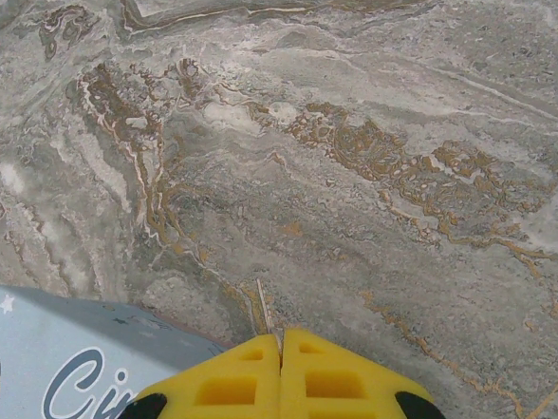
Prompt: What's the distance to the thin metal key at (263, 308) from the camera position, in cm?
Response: approximately 17.4 centimeters

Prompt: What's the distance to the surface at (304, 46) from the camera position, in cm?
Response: approximately 21.1 centimeters

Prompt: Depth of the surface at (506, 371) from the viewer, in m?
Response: approximately 0.142 meters

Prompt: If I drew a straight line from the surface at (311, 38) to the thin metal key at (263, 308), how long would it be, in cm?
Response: approximately 15.1 centimeters

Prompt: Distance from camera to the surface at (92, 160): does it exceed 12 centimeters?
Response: yes

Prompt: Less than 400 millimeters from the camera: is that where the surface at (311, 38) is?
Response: yes

